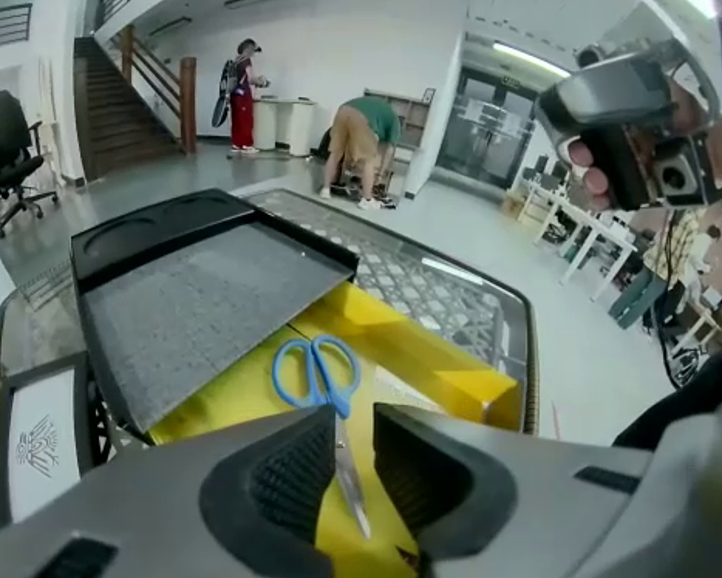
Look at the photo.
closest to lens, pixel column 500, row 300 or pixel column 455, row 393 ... Pixel column 455, row 393.
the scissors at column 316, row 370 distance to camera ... 0.19 m.
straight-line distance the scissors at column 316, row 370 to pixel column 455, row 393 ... 0.13 m.
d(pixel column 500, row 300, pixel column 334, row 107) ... 3.50 m.
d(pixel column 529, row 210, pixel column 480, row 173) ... 1.57 m.
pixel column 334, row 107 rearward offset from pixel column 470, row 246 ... 0.41 m.
